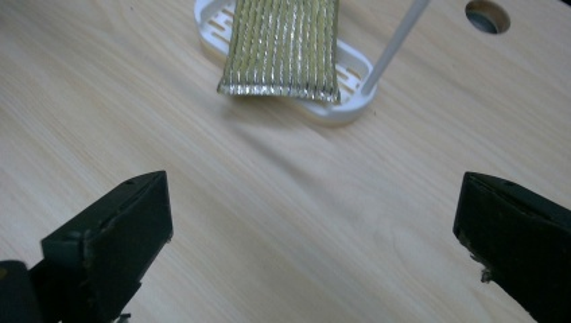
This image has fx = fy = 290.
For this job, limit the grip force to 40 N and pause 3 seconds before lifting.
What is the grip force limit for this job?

40 N

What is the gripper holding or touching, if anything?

The gripper is not holding anything.

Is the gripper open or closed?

It is open

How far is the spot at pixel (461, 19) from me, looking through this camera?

30.5 centimetres.

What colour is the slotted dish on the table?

The slotted dish is white.

